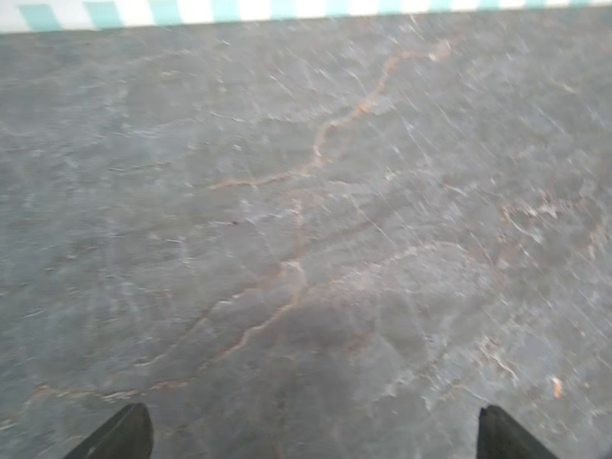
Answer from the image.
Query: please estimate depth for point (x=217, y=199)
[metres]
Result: ~0.218 metres.
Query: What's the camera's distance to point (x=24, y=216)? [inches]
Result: ~8.2 inches.
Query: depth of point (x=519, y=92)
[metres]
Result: ~0.284 metres.
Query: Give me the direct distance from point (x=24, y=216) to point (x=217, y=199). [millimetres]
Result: ~118 millimetres.
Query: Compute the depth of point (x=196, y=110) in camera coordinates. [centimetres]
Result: ~26.1 centimetres.
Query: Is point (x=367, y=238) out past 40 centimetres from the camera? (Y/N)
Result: N.
